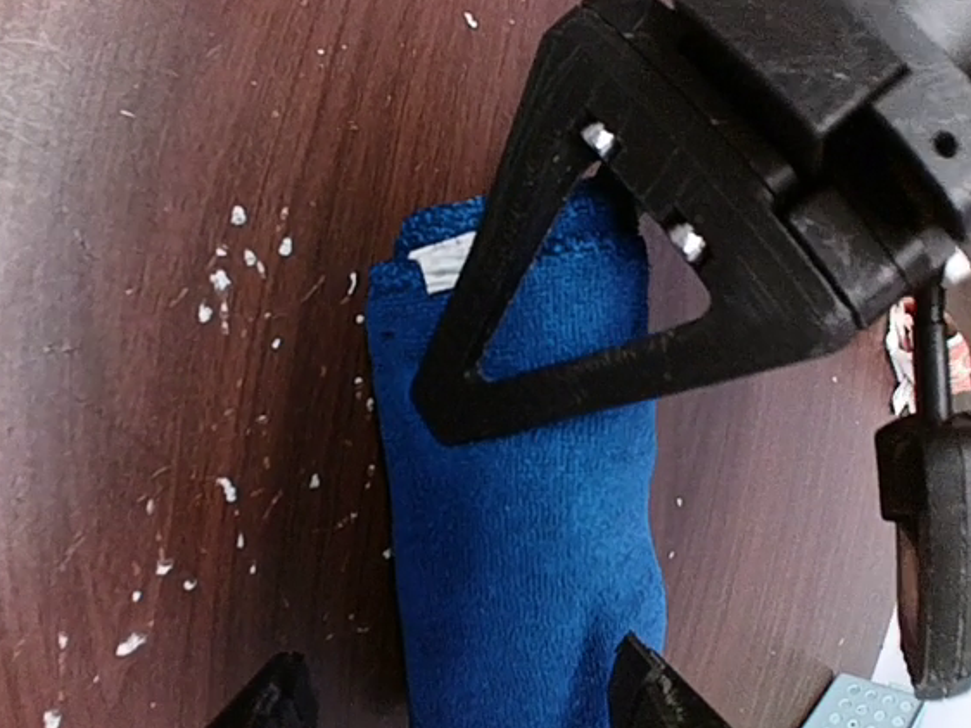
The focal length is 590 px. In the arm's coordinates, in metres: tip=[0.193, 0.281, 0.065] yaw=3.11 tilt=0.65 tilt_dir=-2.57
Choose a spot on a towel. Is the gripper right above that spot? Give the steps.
Towel: at (526, 564)
Where the gripper would land: (343, 576)
Gap right in the picture ≈ 0.021 m
Gap up in the picture ≈ 0.016 m
Picture right, in the arm's axes = (cos(yaw), sin(yaw)) = (cos(3.11), sin(3.11)) = (-1.000, 0.032)
Picture up, in the arm's axes = (-sin(yaw), cos(yaw)) = (-0.032, -1.000)
Move = gap right × picture right + gap up × picture up = 0.021 × (-1.000, 0.032) + 0.016 × (-0.032, -1.000) = (-0.022, -0.015) m
Goal = tip + move = (0.193, 0.281) + (-0.022, -0.015) = (0.171, 0.266) m
Distance to move = √((-0.022)² + (-0.015)²) = 0.027 m
Lined up (within 0.02 m)? 0.027 ≥ 0.02, so no
